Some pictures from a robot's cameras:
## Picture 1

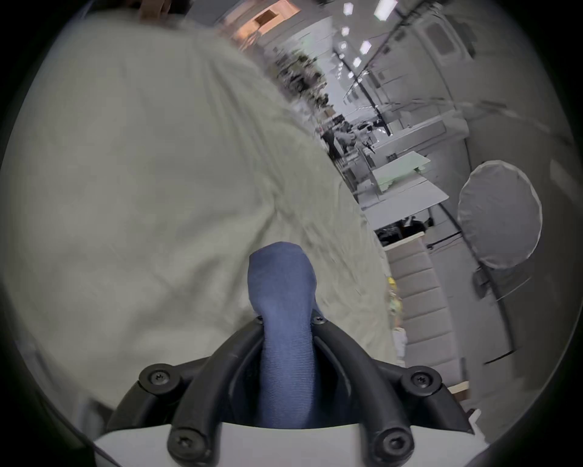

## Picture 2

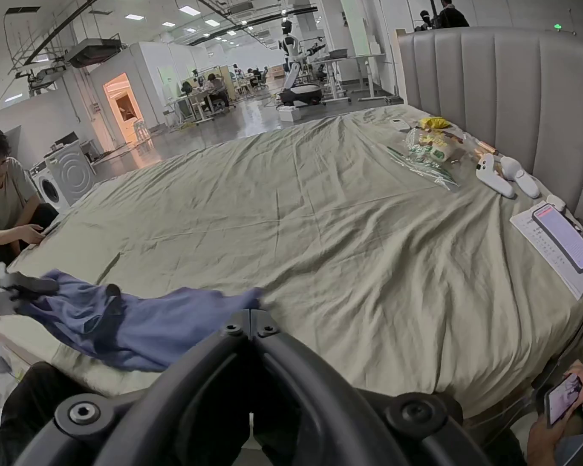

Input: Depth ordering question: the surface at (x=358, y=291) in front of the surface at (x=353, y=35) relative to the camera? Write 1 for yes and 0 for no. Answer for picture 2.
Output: 1
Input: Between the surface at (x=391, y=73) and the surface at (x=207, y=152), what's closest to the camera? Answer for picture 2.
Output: the surface at (x=207, y=152)
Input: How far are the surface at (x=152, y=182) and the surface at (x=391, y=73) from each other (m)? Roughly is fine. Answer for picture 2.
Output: roughly 3.59 m
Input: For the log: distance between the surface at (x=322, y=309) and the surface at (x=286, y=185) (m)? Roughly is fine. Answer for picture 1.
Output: roughly 0.27 m
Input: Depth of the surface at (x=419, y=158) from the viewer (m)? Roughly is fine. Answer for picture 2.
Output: roughly 0.55 m
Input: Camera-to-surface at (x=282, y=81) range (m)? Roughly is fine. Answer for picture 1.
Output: roughly 3.84 m
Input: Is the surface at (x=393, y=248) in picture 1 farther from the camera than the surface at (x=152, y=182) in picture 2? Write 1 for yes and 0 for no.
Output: 1
